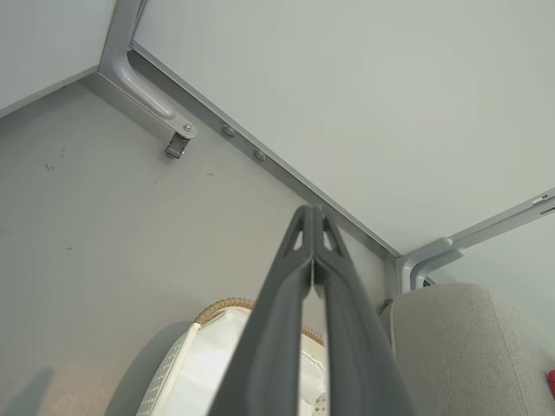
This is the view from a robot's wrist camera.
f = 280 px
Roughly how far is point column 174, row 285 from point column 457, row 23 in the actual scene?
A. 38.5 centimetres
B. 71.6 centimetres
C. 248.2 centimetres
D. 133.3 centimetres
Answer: B. 71.6 centimetres
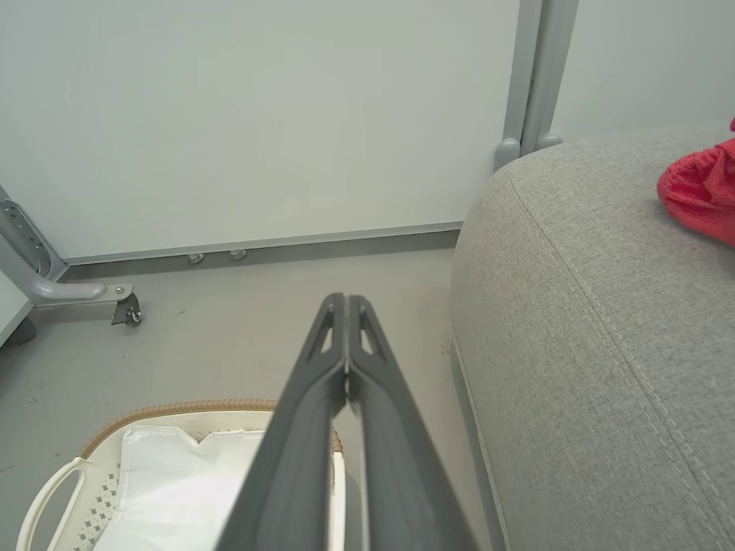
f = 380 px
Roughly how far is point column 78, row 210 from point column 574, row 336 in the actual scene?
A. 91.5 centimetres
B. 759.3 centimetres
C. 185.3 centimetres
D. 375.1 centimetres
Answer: A. 91.5 centimetres
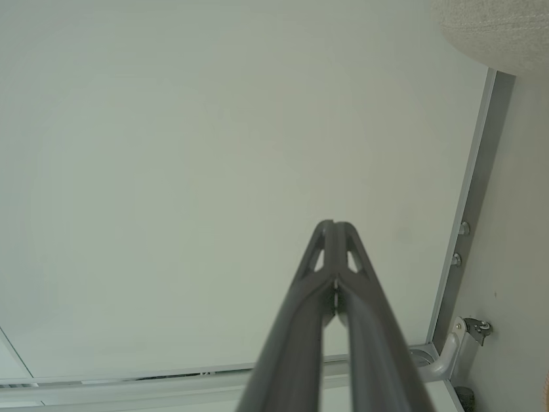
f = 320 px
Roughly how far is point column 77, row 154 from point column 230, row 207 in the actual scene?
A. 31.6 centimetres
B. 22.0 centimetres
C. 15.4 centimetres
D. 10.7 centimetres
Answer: A. 31.6 centimetres
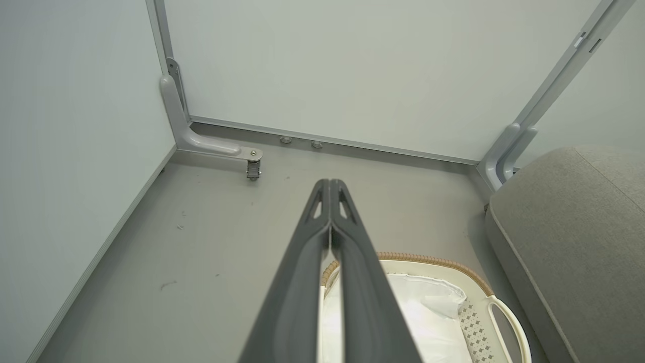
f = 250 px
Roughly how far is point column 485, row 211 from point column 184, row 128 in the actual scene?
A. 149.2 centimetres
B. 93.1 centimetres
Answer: B. 93.1 centimetres
